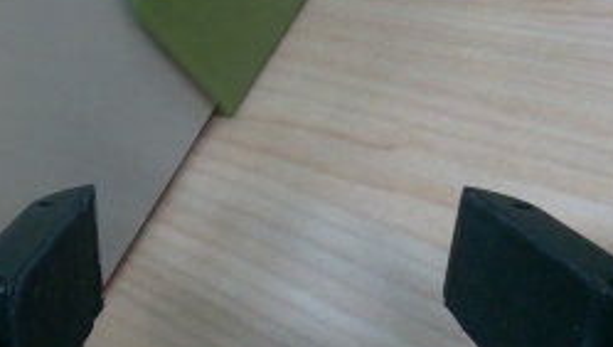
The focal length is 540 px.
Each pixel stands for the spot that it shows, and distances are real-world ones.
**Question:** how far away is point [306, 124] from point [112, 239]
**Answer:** approximately 77mm

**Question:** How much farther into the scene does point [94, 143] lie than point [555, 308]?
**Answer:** approximately 47mm

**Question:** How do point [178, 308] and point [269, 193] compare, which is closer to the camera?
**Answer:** point [178, 308]

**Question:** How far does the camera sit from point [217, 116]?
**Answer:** approximately 189mm

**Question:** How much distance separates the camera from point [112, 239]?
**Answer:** approximately 144mm

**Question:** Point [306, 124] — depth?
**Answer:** approximately 185mm

